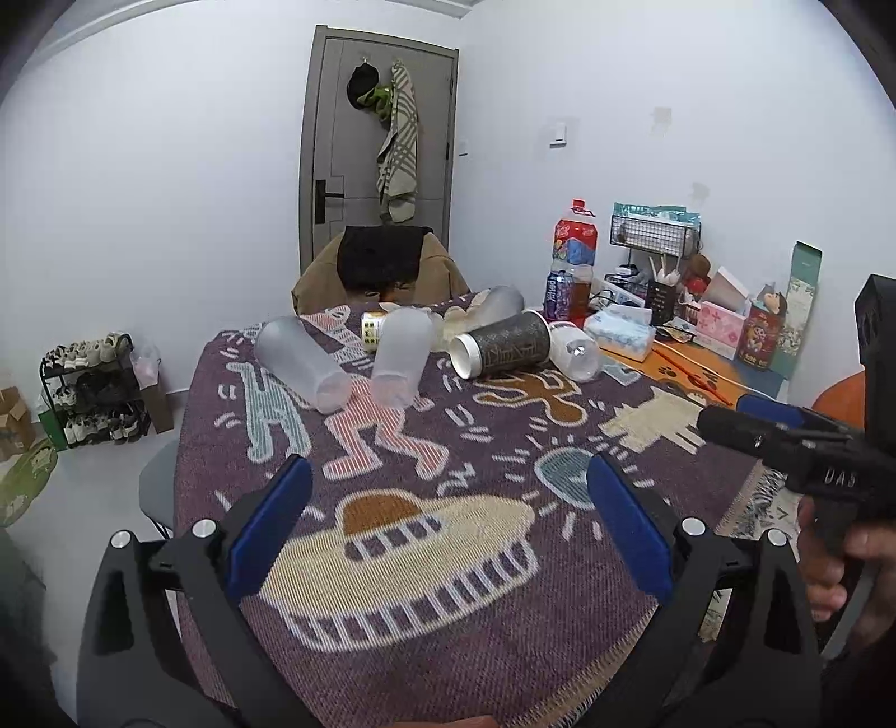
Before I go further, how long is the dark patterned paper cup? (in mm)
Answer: 152
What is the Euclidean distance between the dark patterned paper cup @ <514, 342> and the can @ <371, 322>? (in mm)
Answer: 226
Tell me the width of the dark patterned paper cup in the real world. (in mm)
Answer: 69
